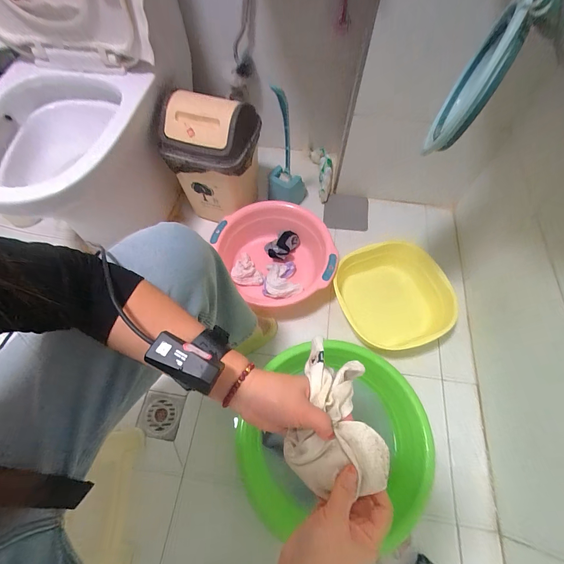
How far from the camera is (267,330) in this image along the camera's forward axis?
826mm

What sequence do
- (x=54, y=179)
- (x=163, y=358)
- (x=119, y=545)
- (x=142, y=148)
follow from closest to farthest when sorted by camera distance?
(x=163, y=358), (x=119, y=545), (x=142, y=148), (x=54, y=179)

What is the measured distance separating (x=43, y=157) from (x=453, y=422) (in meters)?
1.309

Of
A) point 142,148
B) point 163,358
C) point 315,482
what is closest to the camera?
point 163,358

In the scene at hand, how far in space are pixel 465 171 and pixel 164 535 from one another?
1.207m

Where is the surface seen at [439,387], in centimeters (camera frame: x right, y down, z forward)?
(40.9, 27.4, 78.3)

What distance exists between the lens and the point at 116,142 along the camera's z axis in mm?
827

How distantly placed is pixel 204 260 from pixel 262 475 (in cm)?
48.4

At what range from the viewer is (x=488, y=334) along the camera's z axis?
0.820 m

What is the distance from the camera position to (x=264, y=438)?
0.681 meters

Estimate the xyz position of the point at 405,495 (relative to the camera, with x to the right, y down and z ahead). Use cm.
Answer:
(23.6, 40.8, 57.6)

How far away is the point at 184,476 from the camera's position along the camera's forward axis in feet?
2.148

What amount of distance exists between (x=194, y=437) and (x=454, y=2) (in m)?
1.150

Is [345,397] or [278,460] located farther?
[278,460]

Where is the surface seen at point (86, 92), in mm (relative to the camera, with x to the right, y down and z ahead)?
(-499, -485, 772)

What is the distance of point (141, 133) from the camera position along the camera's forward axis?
31.53 inches

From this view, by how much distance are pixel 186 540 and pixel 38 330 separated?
1.622 ft

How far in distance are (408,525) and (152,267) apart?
0.627 meters

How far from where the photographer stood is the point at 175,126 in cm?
74.5

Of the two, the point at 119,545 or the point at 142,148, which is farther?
the point at 142,148

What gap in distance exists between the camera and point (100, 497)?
0.586 meters

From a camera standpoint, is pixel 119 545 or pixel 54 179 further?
pixel 54 179

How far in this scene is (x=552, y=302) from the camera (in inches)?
28.18
